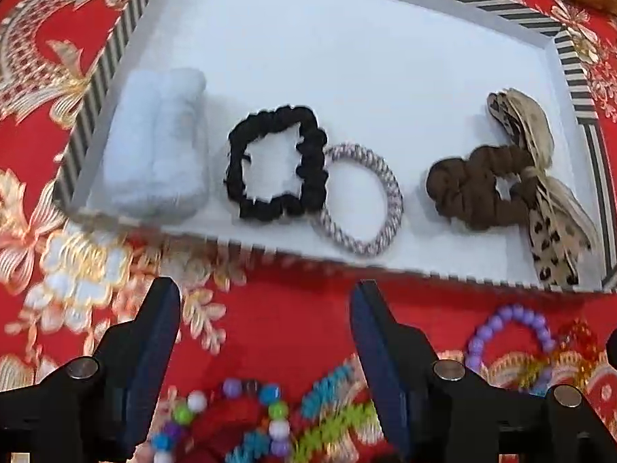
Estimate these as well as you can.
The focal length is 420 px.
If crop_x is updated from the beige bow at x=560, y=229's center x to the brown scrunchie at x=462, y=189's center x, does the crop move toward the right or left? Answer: Left.
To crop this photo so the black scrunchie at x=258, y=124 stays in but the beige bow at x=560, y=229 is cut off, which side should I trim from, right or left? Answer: Right.
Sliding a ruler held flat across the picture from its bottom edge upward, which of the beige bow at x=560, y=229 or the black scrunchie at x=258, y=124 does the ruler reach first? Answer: The beige bow.
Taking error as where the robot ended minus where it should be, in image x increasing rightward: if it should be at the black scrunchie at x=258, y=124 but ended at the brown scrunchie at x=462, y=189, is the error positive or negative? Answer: Positive.
